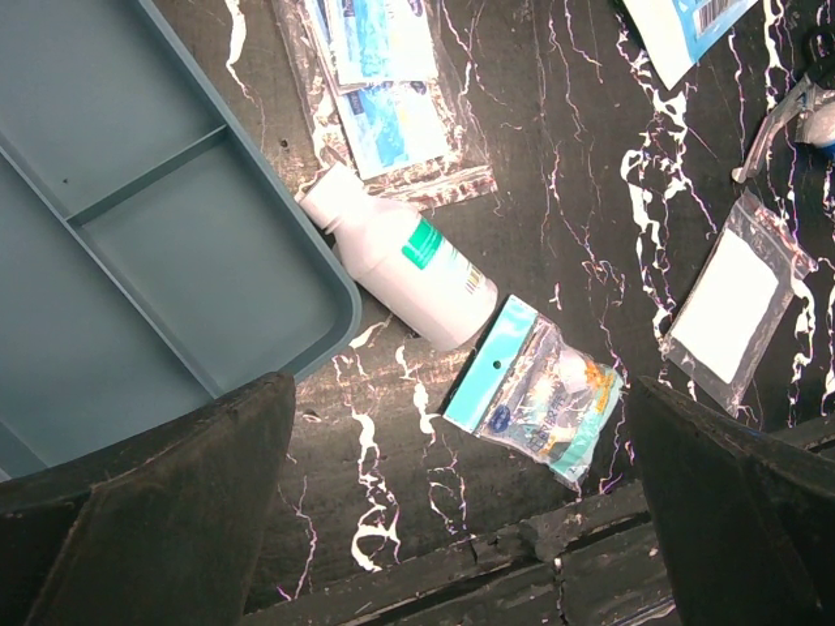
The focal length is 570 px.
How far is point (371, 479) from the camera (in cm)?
30.2
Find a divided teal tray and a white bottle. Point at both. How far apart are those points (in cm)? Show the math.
Divided teal tray: pixel (137, 281), depth ≈ 25.0 cm
White bottle: pixel (394, 253), depth ≈ 25.2 cm
Offset across the image ≈ 11.6 cm
Depth offset = 25.2 − 25.0 = 0.2 cm
Total distance = √(offset across the image² + depth offset²) = √(11.6² + 0.2²) = 11.6 cm
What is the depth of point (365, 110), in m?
0.28
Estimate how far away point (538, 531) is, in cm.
35.0
